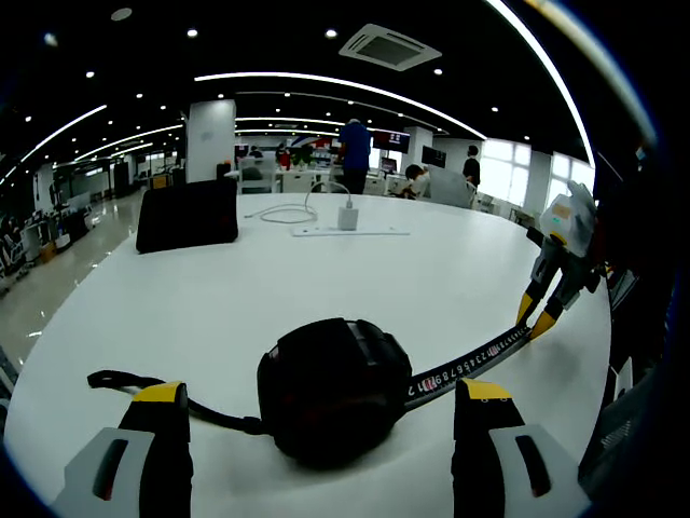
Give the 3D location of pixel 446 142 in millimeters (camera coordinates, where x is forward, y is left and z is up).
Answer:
(5465, -3465, 3988)

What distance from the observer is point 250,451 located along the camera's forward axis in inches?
4.38

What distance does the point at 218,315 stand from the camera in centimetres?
23.0

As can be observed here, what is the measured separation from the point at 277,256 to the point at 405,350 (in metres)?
0.259

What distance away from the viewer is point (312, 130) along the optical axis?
5217 mm

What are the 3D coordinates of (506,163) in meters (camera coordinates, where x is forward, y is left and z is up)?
(3.972, -4.332, 2.773)

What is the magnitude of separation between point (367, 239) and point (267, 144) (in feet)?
19.920

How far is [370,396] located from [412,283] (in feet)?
0.862

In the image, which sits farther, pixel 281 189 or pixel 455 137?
pixel 455 137

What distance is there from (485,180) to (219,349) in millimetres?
6704

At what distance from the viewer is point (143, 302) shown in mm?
226

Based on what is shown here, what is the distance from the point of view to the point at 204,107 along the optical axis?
11.458 ft

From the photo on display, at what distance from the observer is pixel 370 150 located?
9.475 ft

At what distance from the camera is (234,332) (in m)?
0.211

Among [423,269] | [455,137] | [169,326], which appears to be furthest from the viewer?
[455,137]

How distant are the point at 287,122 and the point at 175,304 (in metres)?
6.439

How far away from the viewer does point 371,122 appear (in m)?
5.454

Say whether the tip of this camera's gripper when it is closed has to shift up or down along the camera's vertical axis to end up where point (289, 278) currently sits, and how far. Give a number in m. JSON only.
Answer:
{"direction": "up", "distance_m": 0.053}

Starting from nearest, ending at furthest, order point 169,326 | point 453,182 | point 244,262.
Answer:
point 169,326 < point 244,262 < point 453,182

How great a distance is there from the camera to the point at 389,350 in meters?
0.104

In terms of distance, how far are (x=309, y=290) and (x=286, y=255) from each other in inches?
4.64

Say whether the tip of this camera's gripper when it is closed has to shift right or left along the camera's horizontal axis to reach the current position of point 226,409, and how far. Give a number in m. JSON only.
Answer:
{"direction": "left", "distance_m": 0.082}

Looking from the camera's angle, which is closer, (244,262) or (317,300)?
(317,300)

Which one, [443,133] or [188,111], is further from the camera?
[443,133]

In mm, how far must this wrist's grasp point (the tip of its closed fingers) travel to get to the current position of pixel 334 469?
67

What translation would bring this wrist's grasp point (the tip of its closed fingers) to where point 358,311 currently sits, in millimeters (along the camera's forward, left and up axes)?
(148, -27, 16)

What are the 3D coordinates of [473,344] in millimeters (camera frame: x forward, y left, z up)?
(216, -161, -79)
